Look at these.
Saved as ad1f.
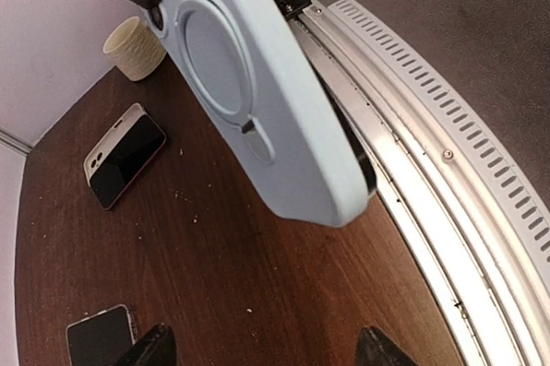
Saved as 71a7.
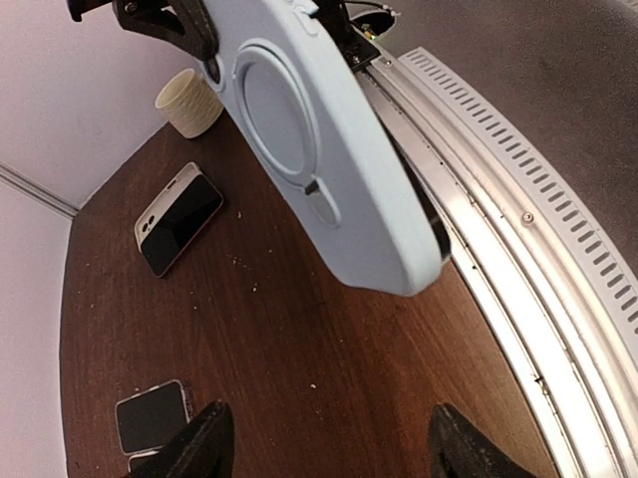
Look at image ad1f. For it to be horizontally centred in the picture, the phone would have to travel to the right.
